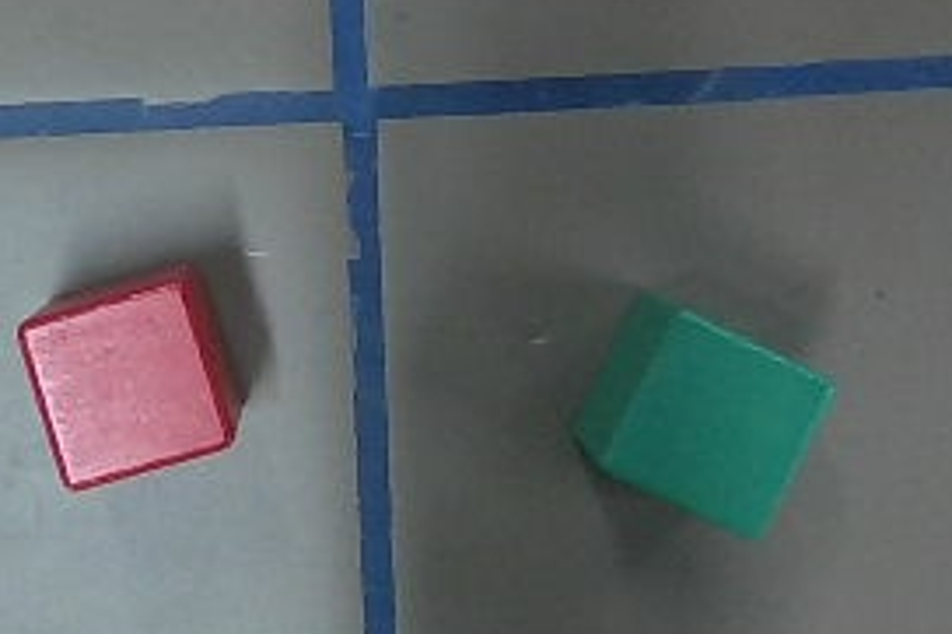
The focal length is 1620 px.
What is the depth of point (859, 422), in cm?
48.7
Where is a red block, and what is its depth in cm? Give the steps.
Position in the image: (127, 362)
Edge pixels: (105, 287), (157, 469)
Span in pixels = √((157 - 105)² + (469 - 287)²) = 189 px
Physical span ≈ 5.1 cm
Depth = focal length · physical span / span in pixels = 1620 · 5.1 / 189 = 43.7 cm
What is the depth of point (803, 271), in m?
0.48
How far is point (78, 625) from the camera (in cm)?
50.0
